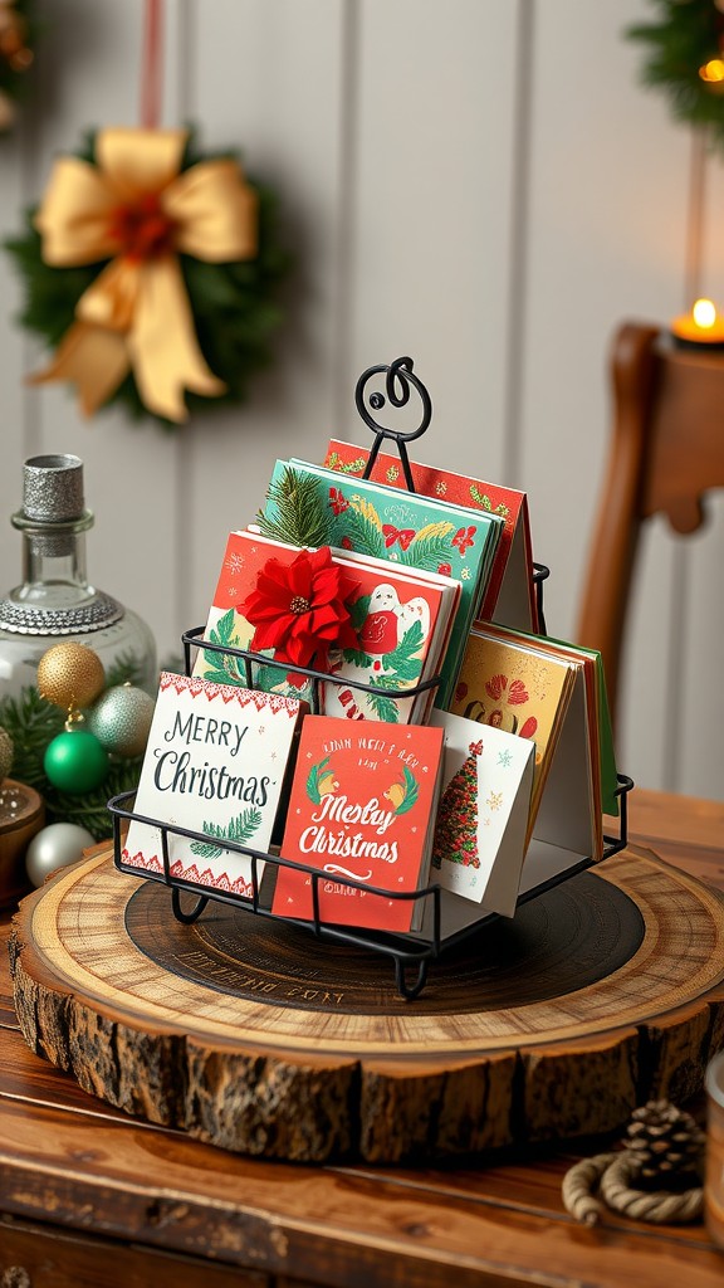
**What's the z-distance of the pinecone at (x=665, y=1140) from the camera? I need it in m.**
Approx. 1.282 m

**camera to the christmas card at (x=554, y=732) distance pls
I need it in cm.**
Approx. 138.6 cm

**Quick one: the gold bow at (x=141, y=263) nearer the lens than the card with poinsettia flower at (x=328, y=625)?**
No

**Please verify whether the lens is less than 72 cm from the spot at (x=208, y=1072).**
No

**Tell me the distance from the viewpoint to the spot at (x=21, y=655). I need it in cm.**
Approx. 166.1 cm

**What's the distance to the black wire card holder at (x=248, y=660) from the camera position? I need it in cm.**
Approx. 142.9 cm

